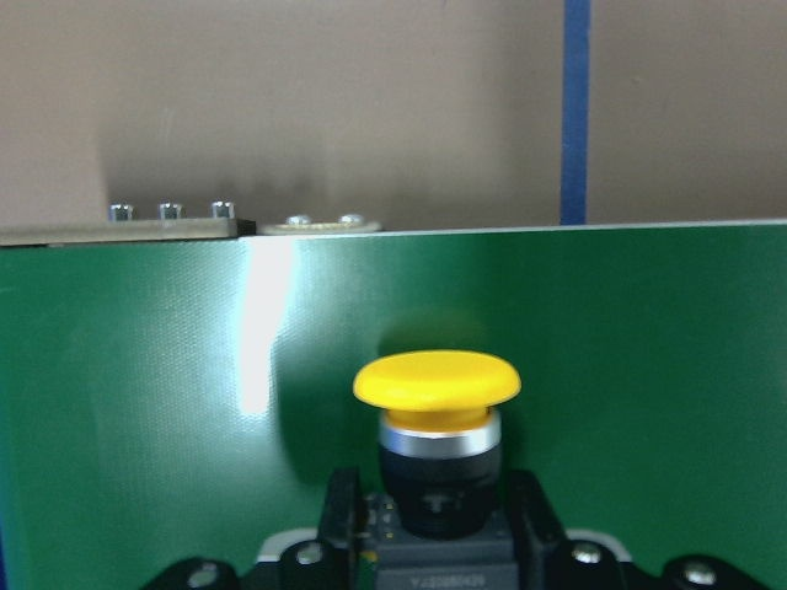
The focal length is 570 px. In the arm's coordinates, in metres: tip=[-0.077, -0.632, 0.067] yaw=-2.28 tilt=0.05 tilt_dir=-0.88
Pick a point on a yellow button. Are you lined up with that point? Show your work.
Yellow button: pixel (438, 382)
Spot straight below the gripper: (441, 501)
Offset right in the picture ≈ -0.002 m
Offset up in the picture ≈ 0.039 m
Picture right, in the arm's axes = (cos(yaw), sin(yaw)) = (cos(-2.28), sin(-2.28)) = (-0.651, -0.759)
Picture up, in the arm's axes = (-sin(yaw), cos(yaw)) = (0.759, -0.651)
Move = offset right × picture right + offset up × picture up = -0.002 × (-0.651, -0.759) + 0.039 × (0.759, -0.651) = (0.031, -0.024) m
New position = tip + move = (-0.077, -0.632) + (0.031, -0.024) = (-0.046, -0.656) m
Length of the move = √(0.031² + (-0.024)²) = 0.039 m
Lined up (within 0.02 m)? 0.039 ≥ 0.02, so no
